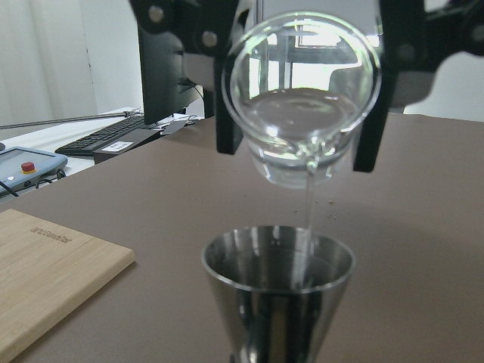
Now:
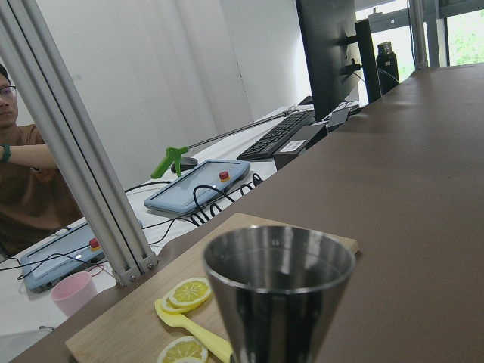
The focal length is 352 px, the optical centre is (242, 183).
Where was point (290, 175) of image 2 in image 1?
[98, 175]
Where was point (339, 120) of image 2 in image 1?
[173, 130]
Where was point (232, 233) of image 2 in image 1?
moved
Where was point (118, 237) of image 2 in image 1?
out of view
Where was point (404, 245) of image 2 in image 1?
[181, 258]
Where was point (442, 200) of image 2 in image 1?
[231, 216]
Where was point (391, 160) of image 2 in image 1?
[202, 174]
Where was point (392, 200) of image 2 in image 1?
[188, 212]
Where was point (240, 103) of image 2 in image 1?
[84, 95]
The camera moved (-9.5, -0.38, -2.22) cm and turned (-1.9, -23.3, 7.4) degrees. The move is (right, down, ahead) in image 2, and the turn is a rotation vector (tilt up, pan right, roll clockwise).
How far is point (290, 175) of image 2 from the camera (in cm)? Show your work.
Same point in image 1: (98, 175)
Lens distortion: small
Without the rotation = (98, 175) rotated by (1.9, 23.3, -7.4) degrees = (247, 173)
Shift in x = 247 - 290 = -43 px
Pixels from centre = 247 - 242 = 5 px
Depth = (focal length * move right - pixels from centre * move ahead) / shift = (352 * (-9.5) - 5 * (-2.22)) / (-43) = (-3344 - (-11.1)) / (-43) = -3332.9 / (-43) = 77.5 cm
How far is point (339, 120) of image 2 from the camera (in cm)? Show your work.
Same point in image 1: (173, 130)
Lens distortion: small
Without the rotation = (173, 130) rotated by (1.9, 23.3, -7.4) degrees = (311, 118)
Shift in x = 311 - 339 = -28 px
Pixels from centre = 311 - 242 = 69 px
Depth = (focal length * move right - pixels from centre * move ahead) / shift = (352 * (-9.5) - 69 * (-2.22)) / (-28) = (-3344 - (-153.18)) / (-28) = -3190.82 / (-28) = 114.0 cm
